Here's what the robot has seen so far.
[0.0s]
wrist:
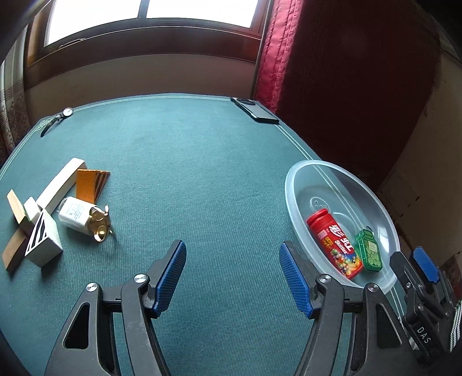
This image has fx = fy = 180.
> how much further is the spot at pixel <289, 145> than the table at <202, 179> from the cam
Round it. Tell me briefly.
5 inches.
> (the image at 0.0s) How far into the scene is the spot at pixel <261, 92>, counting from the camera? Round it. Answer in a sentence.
I'd say 21 inches.
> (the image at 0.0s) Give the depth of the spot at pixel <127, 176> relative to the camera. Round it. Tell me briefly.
Roughly 8 inches from the viewpoint.
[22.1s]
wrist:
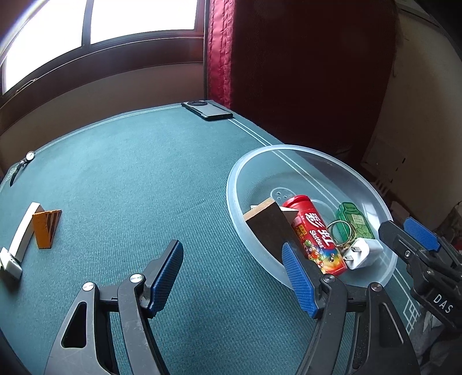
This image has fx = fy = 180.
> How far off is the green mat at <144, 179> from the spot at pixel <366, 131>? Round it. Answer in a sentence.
I get 67 inches.
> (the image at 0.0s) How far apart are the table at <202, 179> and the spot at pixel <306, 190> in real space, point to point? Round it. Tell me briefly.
About 6 inches.
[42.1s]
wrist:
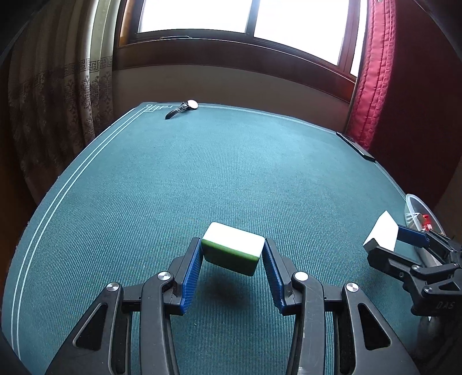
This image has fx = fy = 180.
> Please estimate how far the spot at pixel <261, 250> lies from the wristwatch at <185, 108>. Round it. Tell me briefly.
Looks like 15 inches.
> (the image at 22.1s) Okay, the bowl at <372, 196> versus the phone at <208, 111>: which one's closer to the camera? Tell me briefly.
Looks like the bowl.
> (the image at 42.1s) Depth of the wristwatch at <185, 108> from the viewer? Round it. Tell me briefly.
15 inches.
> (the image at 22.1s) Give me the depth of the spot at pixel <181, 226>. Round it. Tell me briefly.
Close to 7 inches.
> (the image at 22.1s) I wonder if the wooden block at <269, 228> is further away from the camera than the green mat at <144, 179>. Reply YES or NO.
NO.
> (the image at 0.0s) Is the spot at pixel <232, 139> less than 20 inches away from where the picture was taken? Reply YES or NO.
YES.
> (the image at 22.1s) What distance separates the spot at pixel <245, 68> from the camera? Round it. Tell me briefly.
Estimated at 16 inches.
